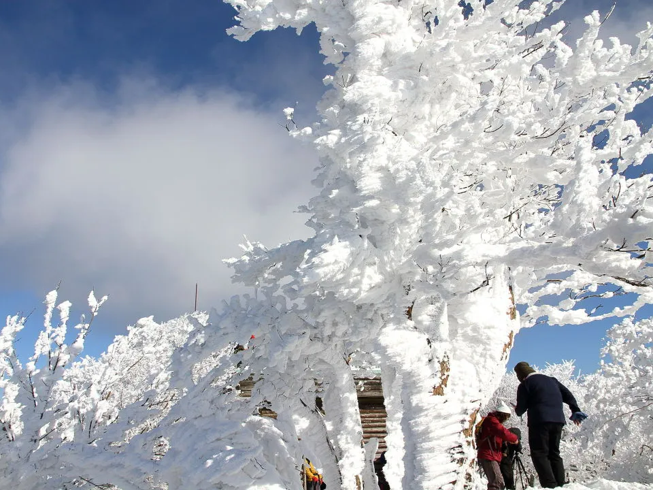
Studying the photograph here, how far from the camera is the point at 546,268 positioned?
4.96 meters

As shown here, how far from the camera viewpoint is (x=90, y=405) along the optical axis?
16.5 feet

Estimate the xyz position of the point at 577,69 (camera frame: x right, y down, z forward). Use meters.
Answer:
(2.46, -1.72, 4.27)

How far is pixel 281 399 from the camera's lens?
4.42 meters

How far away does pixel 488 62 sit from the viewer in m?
4.66

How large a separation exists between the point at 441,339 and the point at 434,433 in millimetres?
773

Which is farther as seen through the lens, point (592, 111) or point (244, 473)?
point (592, 111)

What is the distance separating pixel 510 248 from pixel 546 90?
2.49 meters

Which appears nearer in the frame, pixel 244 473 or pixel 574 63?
pixel 244 473

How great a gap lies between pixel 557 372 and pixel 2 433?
77.1ft

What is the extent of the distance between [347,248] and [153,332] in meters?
4.56

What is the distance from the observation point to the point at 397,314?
3854 millimetres

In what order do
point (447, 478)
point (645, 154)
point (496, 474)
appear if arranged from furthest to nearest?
point (496, 474) > point (645, 154) > point (447, 478)

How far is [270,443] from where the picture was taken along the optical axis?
14.2 ft

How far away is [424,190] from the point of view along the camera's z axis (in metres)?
3.41

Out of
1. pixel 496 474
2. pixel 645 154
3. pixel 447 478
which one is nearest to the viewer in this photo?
pixel 447 478

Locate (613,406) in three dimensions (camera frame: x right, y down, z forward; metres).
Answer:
(4.91, 2.77, 7.49)

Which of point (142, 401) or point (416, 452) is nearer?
point (416, 452)

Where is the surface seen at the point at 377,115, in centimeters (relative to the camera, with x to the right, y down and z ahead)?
(48, -120, 399)

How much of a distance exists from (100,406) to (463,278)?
4298 mm

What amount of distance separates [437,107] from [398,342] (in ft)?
8.75

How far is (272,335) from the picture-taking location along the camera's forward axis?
13.2 ft

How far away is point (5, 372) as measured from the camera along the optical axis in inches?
196
